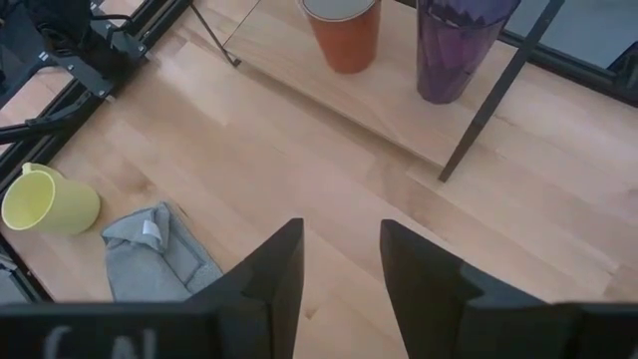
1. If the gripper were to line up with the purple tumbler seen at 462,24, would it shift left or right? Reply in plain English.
The purple tumbler seen at 462,24 is positioned to the gripper's right.
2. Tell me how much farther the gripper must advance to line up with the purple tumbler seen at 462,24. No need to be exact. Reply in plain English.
Looking down the gripper's axis, the fingertips are behind the purple tumbler seen at 462,24 by 21 centimeters.
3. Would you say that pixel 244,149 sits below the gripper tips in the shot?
No.
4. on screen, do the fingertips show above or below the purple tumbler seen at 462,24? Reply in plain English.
The fingertips appear below the purple tumbler seen at 462,24 in the camera image.
